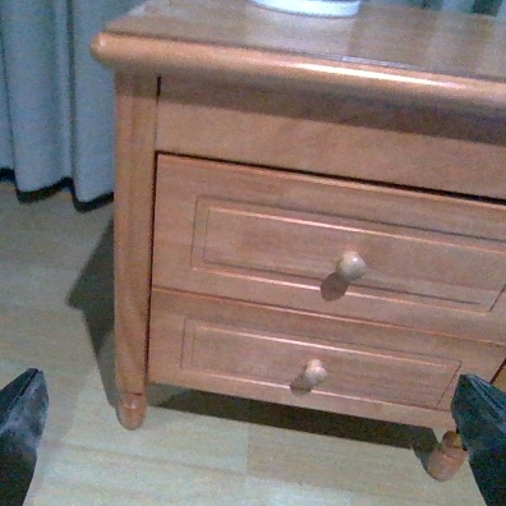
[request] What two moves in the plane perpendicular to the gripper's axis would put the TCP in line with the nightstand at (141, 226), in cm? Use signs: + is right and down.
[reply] (-6.5, 12.1)
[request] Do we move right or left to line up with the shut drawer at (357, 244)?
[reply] right
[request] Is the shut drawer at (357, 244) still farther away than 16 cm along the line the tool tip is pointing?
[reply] Yes
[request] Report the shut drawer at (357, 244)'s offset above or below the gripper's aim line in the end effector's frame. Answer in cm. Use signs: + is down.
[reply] 12.8
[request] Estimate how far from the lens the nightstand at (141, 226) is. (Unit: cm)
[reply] 47.3
